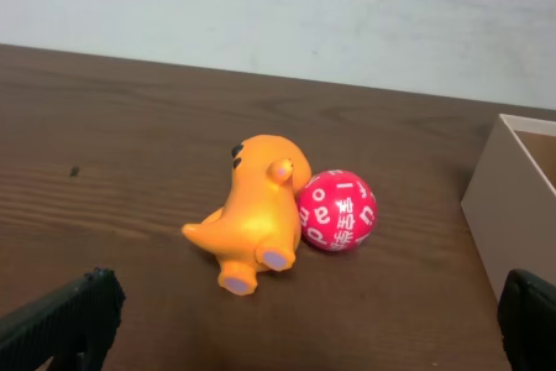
[request] How much more forward travel do the fingers need to be level with the red numbered ball?
Options: 0.245 meters | 0.088 meters | 0.174 meters | 0.124 meters
[reply] 0.174 meters
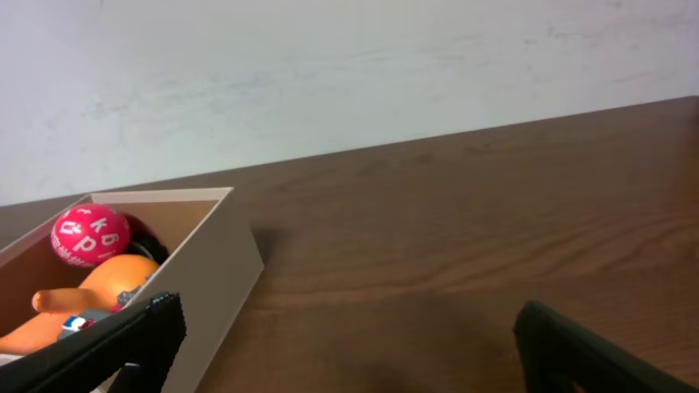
[request] How much more forward travel do the fingers need to be level with the red ball?
Options: 0.146 meters | 0.217 meters
[reply] 0.217 meters
